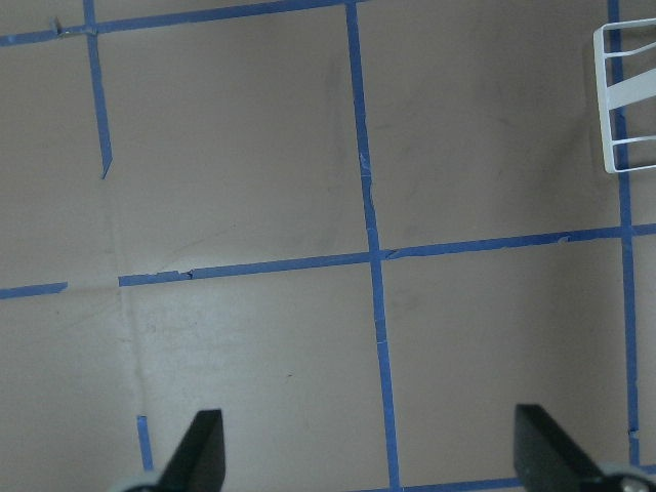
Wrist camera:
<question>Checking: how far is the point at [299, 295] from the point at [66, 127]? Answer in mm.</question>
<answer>Approx. 273 mm.</answer>
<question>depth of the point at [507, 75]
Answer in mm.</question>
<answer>Approx. 435 mm.</answer>
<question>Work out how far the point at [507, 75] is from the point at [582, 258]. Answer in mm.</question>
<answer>Approx. 185 mm.</answer>
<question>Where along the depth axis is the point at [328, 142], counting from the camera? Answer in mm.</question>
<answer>Approx. 446 mm.</answer>
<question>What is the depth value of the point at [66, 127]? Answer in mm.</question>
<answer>Approx. 450 mm.</answer>
